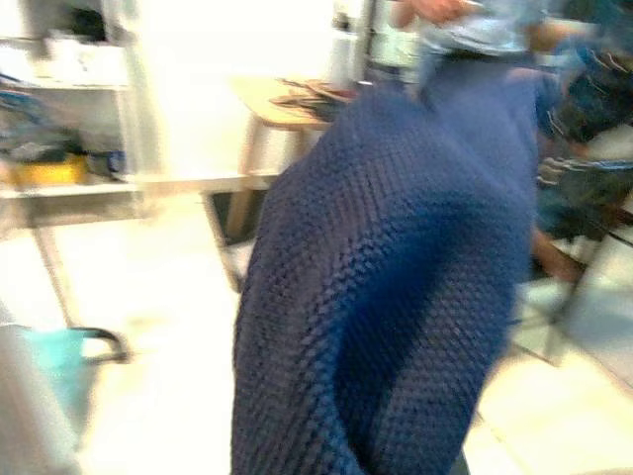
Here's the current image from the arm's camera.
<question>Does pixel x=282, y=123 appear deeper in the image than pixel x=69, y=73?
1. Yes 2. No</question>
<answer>2. No</answer>
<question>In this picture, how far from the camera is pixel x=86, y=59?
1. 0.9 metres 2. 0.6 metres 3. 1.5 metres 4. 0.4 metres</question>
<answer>3. 1.5 metres</answer>
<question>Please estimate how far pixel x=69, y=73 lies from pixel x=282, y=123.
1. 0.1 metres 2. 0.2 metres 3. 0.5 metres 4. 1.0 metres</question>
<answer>4. 1.0 metres</answer>
